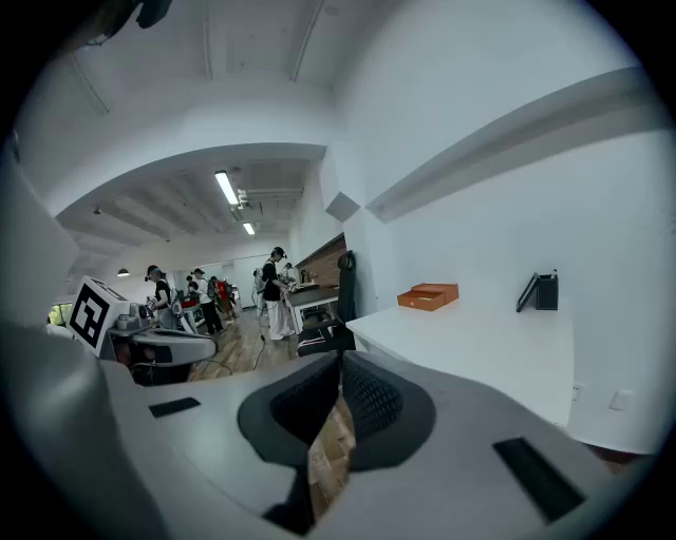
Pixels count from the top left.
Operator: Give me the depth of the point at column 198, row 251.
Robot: 4.770 m
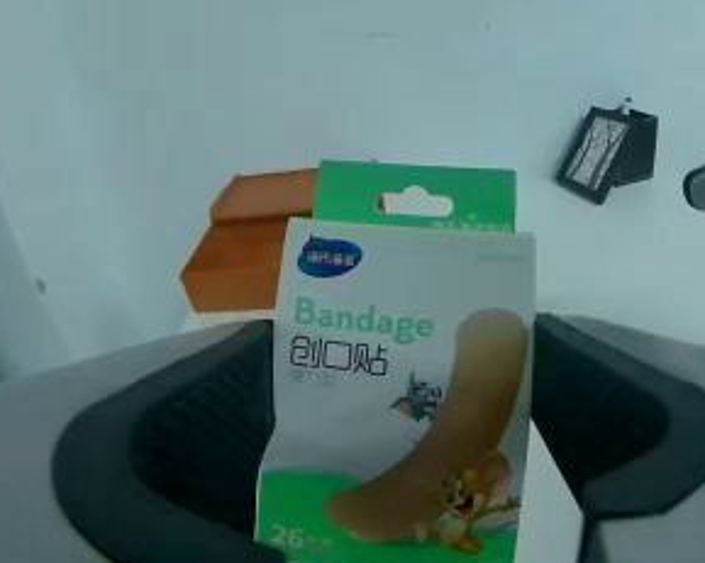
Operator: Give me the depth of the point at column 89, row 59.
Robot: 0.548 m
